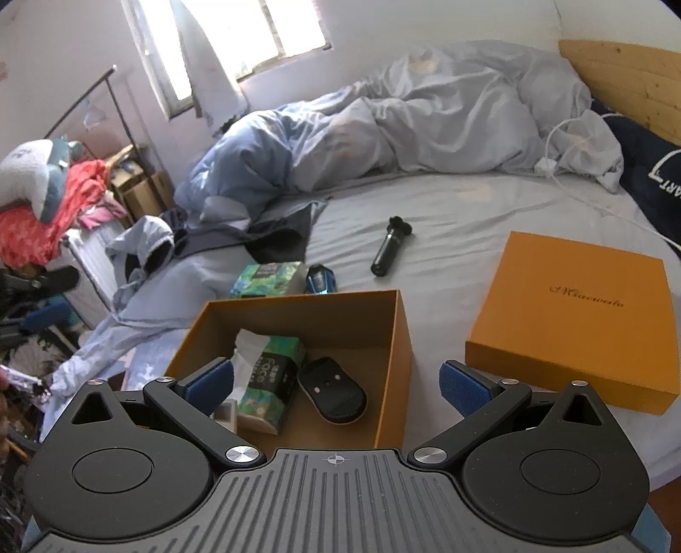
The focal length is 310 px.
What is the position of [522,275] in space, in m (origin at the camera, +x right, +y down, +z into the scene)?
(0.247, -0.014, 0.377)

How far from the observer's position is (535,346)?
0.29 m

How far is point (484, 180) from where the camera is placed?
72.0 centimetres

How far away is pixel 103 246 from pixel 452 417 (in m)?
1.37

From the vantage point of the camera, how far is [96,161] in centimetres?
105.7

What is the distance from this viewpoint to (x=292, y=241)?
2.244 ft

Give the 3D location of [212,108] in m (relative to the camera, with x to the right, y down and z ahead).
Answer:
(-0.540, -0.767, 1.147)

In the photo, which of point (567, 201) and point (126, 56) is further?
point (126, 56)

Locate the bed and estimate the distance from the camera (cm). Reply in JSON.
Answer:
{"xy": [468, 212], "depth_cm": 62.9}

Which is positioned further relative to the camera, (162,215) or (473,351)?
(162,215)

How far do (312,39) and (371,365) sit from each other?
1.40 metres

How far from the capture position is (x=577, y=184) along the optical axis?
0.59 m

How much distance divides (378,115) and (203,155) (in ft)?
2.56

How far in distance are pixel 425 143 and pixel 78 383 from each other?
1.10 meters

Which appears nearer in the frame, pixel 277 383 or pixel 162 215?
pixel 277 383

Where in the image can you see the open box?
(393, 340)

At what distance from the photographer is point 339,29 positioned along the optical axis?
1.00m

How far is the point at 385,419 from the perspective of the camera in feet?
0.80

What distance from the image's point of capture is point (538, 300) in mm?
339

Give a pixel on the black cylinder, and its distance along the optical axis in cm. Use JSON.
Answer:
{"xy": [390, 246], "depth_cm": 57.6}
